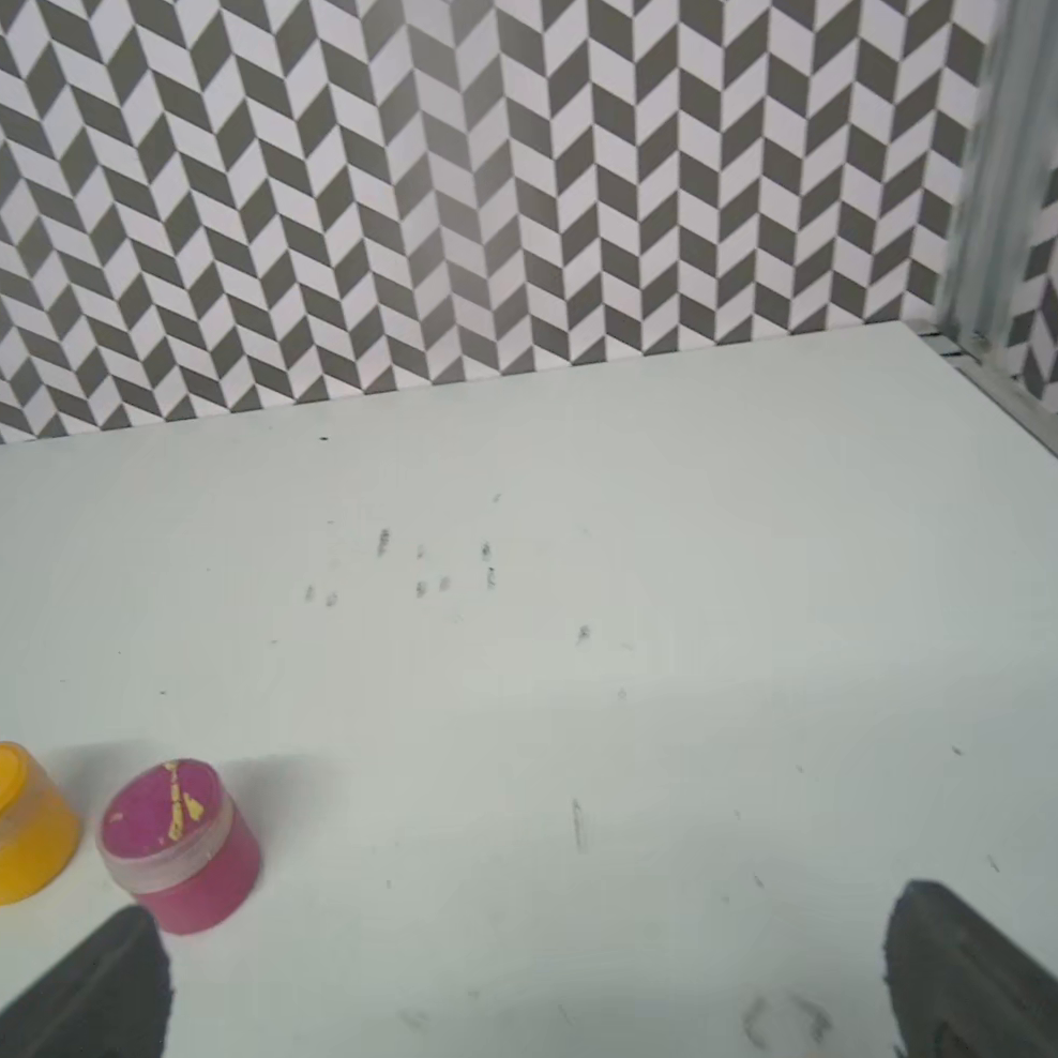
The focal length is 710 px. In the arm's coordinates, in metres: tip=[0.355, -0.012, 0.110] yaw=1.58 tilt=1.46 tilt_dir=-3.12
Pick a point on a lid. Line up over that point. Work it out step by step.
Lid: pixel (168, 806)
Where the gripper would land: below the image
Error right in the image ≈ -0.102 m
Error up in the image ≈ 0.078 m
Image right, in the arm's axes = (cos(yaw), sin(yaw)) = (cos(1.58), sin(1.58)) = (-0.009, 1.000)
Image up, in the arm's axes = (-sin(yaw), cos(yaw)) = (-1.000, -0.009)
Move = error right × image right + error up × image up = -0.102 × (-0.009, 1.000) + 0.078 × (-1.000, -0.009) = (-0.077, -0.103) m
Target = tip + move = (0.355, -0.012) + (-0.077, -0.103) = (0.278, -0.115) m
Distance to move = √((-0.077)² + (-0.103)²) = 0.129 m
Already lined up (within 0.02 m)? 0.129 ≥ 0.02, so no
